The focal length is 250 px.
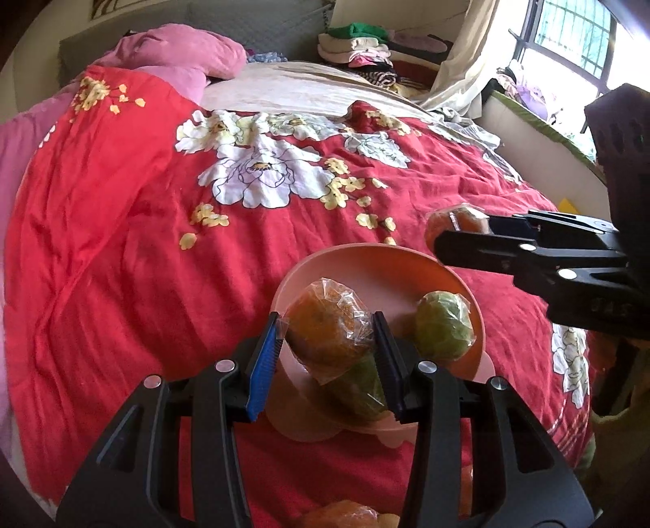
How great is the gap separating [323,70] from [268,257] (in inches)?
51.34

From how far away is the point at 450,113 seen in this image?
1340mm

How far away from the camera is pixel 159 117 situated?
243 mm

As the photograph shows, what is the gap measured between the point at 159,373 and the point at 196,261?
0.087 meters

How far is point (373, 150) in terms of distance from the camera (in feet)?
1.094

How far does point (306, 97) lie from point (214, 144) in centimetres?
42.4

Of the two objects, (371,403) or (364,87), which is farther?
(364,87)

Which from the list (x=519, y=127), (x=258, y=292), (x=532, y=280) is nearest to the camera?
(x=532, y=280)

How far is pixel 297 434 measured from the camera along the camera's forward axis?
10.9cm

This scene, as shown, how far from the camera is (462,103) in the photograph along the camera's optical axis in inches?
50.87

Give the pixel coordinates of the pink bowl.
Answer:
(365,260)

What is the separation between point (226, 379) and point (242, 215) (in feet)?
0.555

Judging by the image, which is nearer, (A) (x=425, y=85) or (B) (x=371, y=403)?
(B) (x=371, y=403)

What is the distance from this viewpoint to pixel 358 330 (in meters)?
0.102

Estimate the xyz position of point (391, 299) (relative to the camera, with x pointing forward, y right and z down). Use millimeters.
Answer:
(186, 51, 30)

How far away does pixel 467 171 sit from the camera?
15.08 inches

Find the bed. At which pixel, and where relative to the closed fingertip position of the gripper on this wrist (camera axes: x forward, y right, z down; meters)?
(122, 244), offset (0.042, -0.184, -0.049)

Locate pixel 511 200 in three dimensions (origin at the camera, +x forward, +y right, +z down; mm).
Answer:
(336, 323, -103)

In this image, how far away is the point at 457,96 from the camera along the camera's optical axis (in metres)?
1.207
